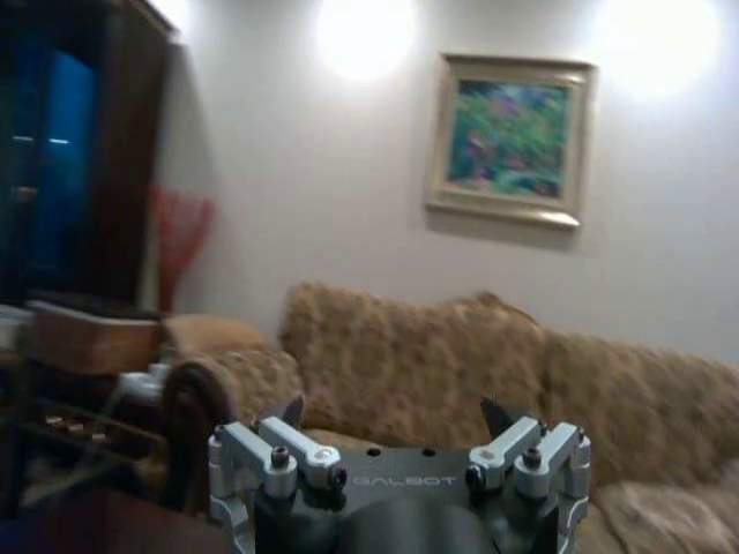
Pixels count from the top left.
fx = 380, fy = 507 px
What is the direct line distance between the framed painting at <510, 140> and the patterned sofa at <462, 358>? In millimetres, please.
957 mm
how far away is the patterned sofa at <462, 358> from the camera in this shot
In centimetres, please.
171.3 cm
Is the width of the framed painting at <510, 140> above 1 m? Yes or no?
no
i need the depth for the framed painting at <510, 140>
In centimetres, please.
202.6 cm
